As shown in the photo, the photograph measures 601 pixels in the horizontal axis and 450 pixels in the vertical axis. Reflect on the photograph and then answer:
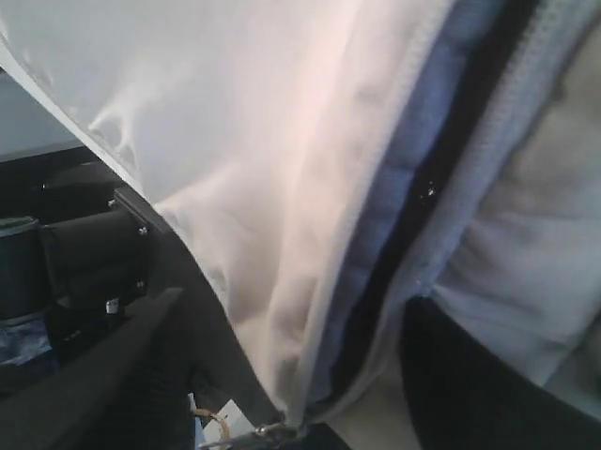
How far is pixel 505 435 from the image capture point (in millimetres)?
67

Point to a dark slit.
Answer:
[441, 187]

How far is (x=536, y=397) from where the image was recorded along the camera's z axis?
76mm

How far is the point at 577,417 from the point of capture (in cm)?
7.1

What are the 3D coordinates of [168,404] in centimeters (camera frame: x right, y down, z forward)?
(-2.9, 4.4, 10.3)

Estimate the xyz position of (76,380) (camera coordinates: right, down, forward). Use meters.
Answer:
(-0.036, 0.028, 0.075)

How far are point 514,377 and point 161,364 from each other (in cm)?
6.8

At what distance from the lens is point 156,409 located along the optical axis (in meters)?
0.096

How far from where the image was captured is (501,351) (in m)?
0.110

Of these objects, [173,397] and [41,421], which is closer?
[41,421]

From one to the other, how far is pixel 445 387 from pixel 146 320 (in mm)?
62

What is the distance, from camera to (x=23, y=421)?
62mm

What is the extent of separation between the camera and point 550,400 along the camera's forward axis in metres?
0.076

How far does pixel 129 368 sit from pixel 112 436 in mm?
11

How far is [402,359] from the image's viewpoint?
4.65 inches

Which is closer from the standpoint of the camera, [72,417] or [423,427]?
[72,417]
